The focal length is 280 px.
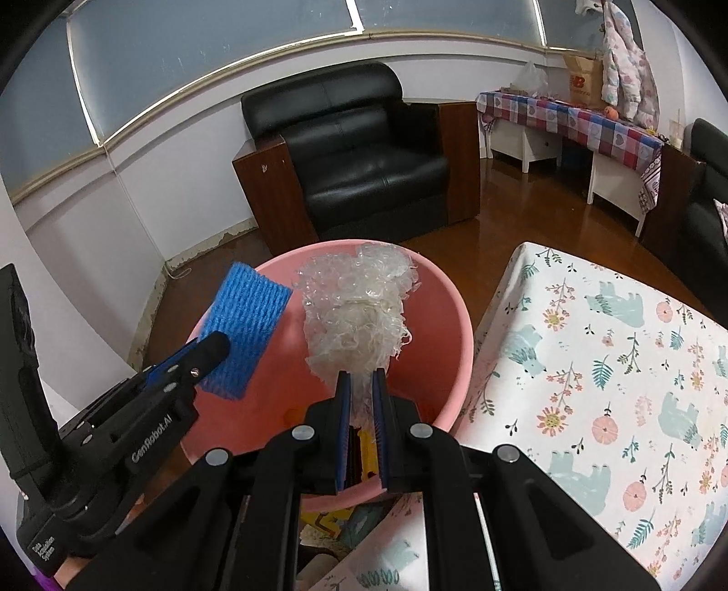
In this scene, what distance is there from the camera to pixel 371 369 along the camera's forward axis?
115mm

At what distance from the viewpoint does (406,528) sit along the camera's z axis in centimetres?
11.3

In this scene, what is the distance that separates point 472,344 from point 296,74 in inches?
61.51

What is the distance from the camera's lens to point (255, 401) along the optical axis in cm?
25.2

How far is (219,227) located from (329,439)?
1768 millimetres

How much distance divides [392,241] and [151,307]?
1312mm

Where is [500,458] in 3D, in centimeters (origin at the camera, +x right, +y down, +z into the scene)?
(3.7, 4.1, 6.1)

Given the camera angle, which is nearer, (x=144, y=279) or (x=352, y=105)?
(x=352, y=105)

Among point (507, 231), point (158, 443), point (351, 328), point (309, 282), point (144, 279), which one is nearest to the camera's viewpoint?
point (158, 443)

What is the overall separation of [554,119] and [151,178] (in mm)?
2268

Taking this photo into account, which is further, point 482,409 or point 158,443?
point 482,409

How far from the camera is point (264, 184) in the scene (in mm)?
791

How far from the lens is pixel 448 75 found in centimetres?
124.7

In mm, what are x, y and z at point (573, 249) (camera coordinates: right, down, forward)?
(889, -246, 912)

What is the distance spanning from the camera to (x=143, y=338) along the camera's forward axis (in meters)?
1.07

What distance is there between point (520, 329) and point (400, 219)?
0.91 metres

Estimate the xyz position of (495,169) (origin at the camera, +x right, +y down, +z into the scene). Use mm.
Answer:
(889, -924, 1552)

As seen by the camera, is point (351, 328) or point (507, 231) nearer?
point (351, 328)

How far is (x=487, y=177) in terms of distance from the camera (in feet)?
4.85

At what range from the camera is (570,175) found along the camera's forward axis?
1363mm

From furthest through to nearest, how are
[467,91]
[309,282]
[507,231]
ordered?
[467,91] → [507,231] → [309,282]

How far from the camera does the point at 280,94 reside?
101.4 centimetres

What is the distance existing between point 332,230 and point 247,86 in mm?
975
